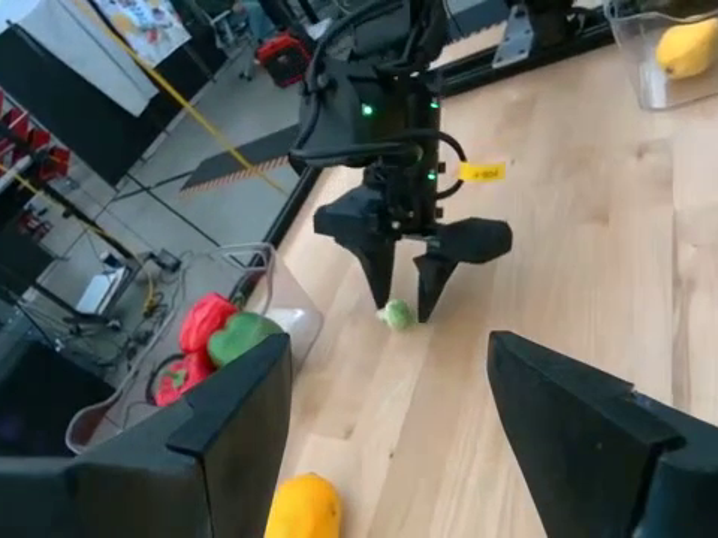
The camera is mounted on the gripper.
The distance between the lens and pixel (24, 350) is 212 cm.
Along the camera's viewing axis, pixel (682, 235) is 39 cm out.
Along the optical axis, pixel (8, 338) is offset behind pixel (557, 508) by 206 cm.
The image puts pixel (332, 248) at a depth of 64 cm.
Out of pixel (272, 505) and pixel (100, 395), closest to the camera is pixel (272, 505).
